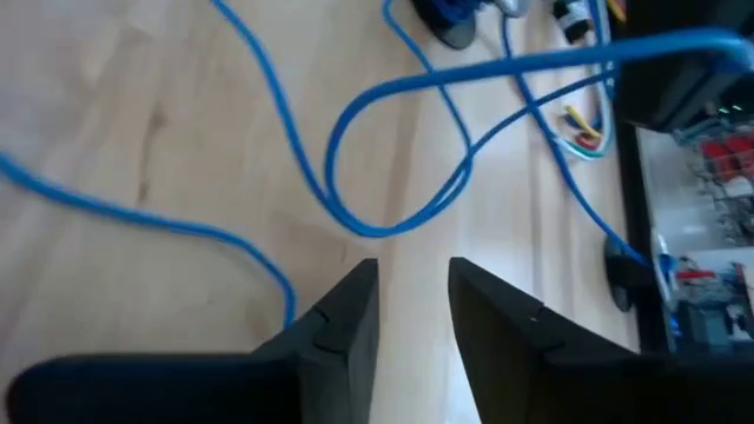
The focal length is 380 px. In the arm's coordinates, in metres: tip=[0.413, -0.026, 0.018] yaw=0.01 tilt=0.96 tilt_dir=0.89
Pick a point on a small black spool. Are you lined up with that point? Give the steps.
Small black spool: pixel (454, 33)
Going straight down, the gripper lands at: (357, 281)
Offset right in the picture ≈ 0.060 m
Offset up in the picture ≈ 0.138 m
Picture right, in the arm's axes = (cos(yaw), sin(yaw)) = (cos(0.01), sin(0.01)) = (1.000, 0.010)
Picture up, in the arm's axes = (-sin(yaw), cos(yaw)) = (-0.010, 1.000)
Move = offset right × picture right + offset up × picture up = 0.060 × (1.000, 0.010) + 0.138 × (-0.010, 1.000) = (0.059, 0.139) m
Goal = tip + move = (0.413, -0.026) + (0.059, 0.139) = (0.472, 0.113) m
Length of the move = √(0.059² + 0.139²) = 0.151 m
Lined up (within 0.02 m)? 0.151 ≥ 0.02, so no
